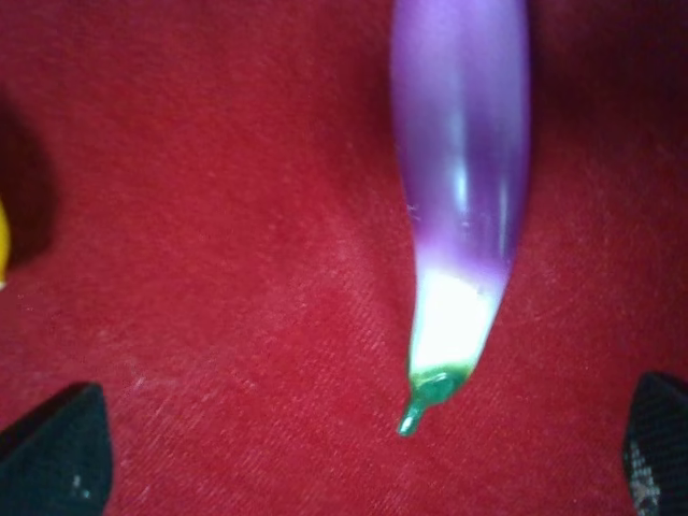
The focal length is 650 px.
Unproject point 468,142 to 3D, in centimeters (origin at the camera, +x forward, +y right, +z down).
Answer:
(22.4, 4.3, -3.8)

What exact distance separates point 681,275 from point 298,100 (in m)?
0.18

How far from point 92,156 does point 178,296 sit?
6.5cm

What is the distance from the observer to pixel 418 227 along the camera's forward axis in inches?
9.60

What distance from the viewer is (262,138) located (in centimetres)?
26.2

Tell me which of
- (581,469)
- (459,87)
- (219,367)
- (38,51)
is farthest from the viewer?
(581,469)

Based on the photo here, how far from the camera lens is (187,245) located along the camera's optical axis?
0.885 ft

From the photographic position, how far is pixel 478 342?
259 mm

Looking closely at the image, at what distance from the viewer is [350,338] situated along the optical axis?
28.4 cm

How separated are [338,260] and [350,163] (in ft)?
0.13

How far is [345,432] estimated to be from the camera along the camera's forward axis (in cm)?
29.5

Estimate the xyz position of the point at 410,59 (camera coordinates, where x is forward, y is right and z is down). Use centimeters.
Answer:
(22.8, 2.3, -6.8)

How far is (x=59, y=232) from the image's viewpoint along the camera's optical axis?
0.27 meters

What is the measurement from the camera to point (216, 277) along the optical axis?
0.897 feet

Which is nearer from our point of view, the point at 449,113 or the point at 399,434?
the point at 449,113

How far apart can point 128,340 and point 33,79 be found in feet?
0.36

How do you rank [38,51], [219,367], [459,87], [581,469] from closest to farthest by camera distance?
1. [459,87]
2. [38,51]
3. [219,367]
4. [581,469]

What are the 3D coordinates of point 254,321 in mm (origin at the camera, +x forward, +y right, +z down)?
(279, -38, 29)

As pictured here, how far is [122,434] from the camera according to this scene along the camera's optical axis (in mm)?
287

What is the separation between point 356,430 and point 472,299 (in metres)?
0.09

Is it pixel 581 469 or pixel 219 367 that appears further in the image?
pixel 581 469

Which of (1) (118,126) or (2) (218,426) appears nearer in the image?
(1) (118,126)

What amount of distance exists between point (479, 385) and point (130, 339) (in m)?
0.15
